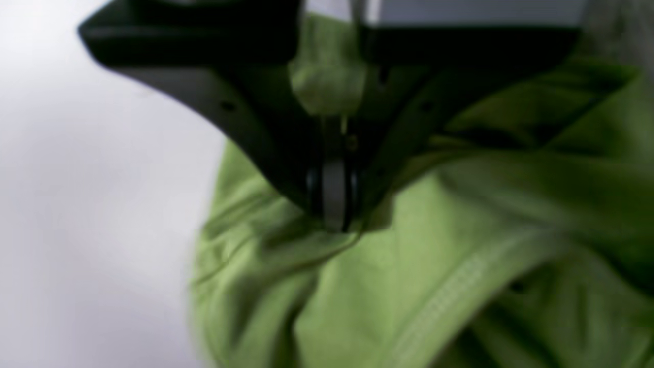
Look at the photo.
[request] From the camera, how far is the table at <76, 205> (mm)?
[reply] 124 mm
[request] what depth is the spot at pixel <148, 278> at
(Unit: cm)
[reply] 12.9 cm
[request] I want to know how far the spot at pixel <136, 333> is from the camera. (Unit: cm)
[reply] 13.3 cm
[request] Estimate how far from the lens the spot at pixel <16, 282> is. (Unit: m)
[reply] 0.129 m
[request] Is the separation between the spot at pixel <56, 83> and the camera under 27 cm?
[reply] yes
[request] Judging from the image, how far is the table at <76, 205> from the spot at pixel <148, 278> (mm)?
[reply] 46 mm
